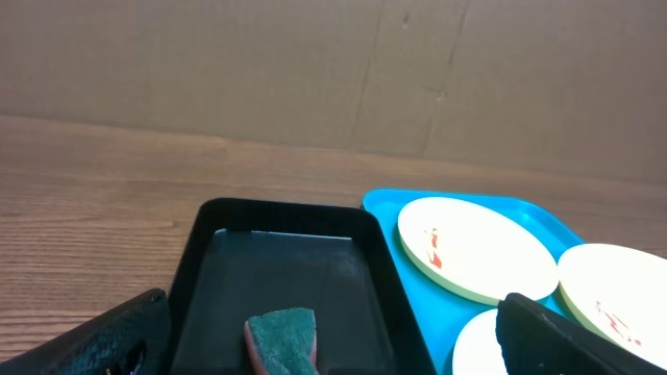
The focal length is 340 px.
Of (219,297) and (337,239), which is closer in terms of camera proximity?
(219,297)

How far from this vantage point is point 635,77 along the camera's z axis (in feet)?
2.152

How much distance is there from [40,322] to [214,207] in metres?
0.159

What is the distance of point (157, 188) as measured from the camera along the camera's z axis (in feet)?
1.393

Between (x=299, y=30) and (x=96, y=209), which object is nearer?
(x=96, y=209)

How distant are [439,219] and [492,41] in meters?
0.343

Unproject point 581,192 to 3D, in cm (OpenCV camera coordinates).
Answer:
(48.4, 0.8, 66.0)

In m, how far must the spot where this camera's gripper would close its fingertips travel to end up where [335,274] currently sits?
0.253

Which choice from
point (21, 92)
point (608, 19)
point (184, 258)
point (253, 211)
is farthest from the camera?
point (608, 19)

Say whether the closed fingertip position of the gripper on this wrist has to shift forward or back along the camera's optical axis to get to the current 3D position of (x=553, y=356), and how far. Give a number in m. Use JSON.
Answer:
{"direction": "back", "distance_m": 0.023}

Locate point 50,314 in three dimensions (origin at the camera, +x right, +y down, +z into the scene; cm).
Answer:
(-21.7, 9.6, 25.6)

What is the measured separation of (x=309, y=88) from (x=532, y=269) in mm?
421

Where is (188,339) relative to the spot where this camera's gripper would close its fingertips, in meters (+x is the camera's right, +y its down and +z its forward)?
(-0.111, 0.081, 0.161)

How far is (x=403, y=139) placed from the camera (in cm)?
64.6

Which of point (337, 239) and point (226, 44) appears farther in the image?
point (226, 44)

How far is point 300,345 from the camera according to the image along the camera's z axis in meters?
0.243

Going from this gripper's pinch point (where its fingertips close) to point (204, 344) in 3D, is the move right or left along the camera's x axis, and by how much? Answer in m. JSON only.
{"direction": "left", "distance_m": 0.098}

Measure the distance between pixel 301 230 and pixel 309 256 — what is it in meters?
0.035

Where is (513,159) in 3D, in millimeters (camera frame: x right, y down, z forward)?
(374, -60, 707)

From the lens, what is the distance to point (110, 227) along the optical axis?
349mm

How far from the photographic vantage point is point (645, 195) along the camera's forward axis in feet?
2.336

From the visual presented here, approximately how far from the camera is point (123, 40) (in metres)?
0.496

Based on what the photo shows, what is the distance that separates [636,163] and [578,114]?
231 millimetres

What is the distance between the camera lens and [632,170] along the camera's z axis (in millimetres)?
770

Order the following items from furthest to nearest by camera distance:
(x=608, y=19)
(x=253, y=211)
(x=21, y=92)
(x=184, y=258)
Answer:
(x=608, y=19) → (x=21, y=92) → (x=253, y=211) → (x=184, y=258)

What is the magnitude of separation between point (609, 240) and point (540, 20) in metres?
0.379

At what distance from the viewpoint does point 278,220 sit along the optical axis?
0.372 meters
